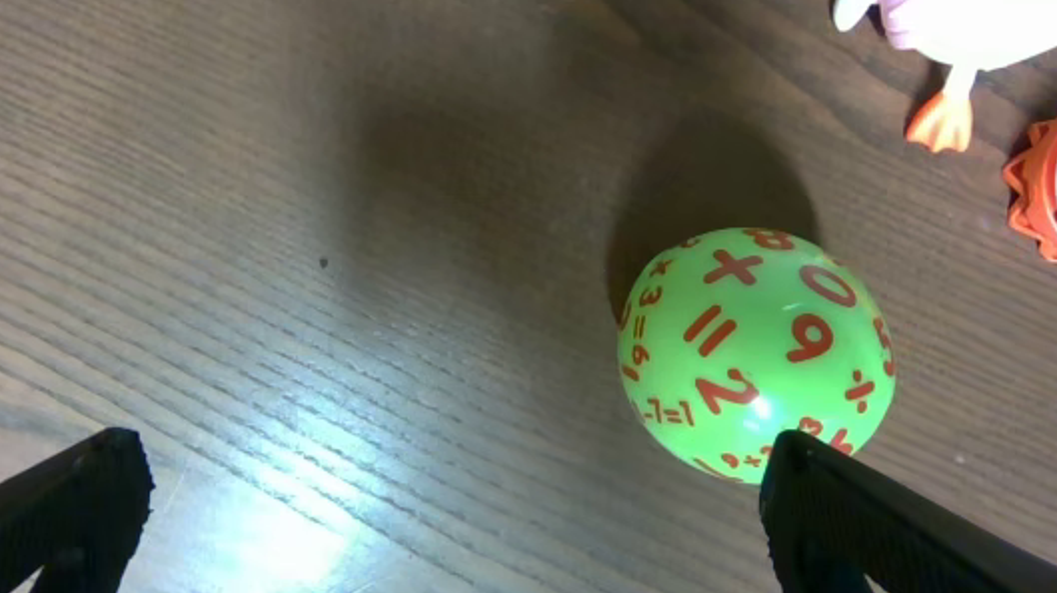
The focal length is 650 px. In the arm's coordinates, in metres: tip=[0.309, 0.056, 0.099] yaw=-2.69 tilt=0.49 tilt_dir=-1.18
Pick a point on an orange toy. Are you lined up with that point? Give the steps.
Orange toy: at (1042, 174)
Going straight down, the gripper lands at: (431, 353)
Offset right in the picture ≈ 0.186 m
Offset up in the picture ≈ 0.056 m
Picture right, in the arm's axes = (cos(yaw), sin(yaw)) = (cos(-2.69), sin(-2.69)) = (-0.900, -0.436)
Picture up, in the arm's axes = (-sin(yaw), cos(yaw)) = (0.436, -0.900)
Move = offset right * picture right + offset up * picture up = 0.186 * (-0.900, -0.436) + 0.056 * (0.436, -0.900) = (-0.143, -0.131) m
New position = tip + move = (0.309, 0.056) + (-0.143, -0.131) = (0.166, -0.075) m
Length of the move = sqrt((-0.143)^2 + (-0.131)^2) = 0.194 m
Lined up (within 0.02 m)? 0.194 >= 0.02, so no
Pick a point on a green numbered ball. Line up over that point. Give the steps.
Green numbered ball: at (752, 346)
Going straight down, the gripper lands at: (431, 353)
Offset right in the picture ≈ 0.072 m
Offset up in the picture ≈ 0.011 m
Picture right, in the arm's axes = (cos(yaw), sin(yaw)) = (cos(-2.69), sin(-2.69)) = (-0.900, -0.436)
Picture up, in the arm's axes = (-sin(yaw), cos(yaw)) = (0.436, -0.900)
Move = offset right * picture right + offset up * picture up = 0.072 * (-0.900, -0.436) + 0.011 * (0.436, -0.900) = (-0.060, -0.041) m
New position = tip + move = (0.309, 0.056) + (-0.060, -0.041) = (0.249, 0.015) m
Length of the move = sqrt((-0.060)^2 + (-0.041)^2) = 0.073 m
Lined up to begin with (within 0.02 m)? 0.073 >= 0.02, so no
